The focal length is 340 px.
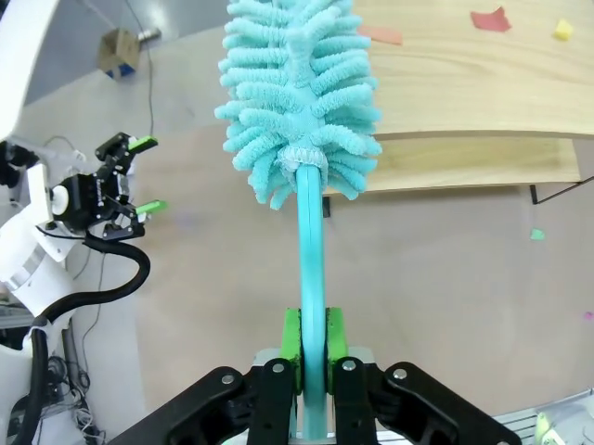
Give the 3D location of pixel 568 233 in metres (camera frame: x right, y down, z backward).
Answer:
(0.519, 0.005, -0.488)

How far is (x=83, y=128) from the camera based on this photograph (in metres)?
1.842

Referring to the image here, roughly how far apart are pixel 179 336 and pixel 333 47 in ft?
2.015

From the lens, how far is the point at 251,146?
12.4 cm

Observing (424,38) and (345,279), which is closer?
(424,38)

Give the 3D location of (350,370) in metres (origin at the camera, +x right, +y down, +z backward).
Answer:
(0.017, 0.045, -0.100)

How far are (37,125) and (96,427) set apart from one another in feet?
7.370

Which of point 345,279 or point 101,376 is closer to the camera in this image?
point 345,279

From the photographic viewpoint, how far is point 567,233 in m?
0.489

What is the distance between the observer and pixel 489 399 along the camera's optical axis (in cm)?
48.8

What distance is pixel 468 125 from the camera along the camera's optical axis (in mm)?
222

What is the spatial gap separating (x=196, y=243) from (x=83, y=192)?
25.5 centimetres

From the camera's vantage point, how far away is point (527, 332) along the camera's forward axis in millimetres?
488

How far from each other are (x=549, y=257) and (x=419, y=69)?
0.488 meters

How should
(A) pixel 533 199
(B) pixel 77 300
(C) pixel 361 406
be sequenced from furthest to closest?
(A) pixel 533 199
(B) pixel 77 300
(C) pixel 361 406

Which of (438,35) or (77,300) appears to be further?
(77,300)

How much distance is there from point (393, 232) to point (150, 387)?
0.579 metres

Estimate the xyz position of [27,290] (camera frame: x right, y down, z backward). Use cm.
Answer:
(-41.1, 9.2, -38.8)

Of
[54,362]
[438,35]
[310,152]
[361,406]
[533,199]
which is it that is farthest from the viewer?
[54,362]

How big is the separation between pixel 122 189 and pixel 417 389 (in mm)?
446

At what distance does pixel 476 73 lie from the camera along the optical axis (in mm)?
223

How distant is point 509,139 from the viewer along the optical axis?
1.251 ft

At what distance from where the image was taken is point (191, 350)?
23.63 inches
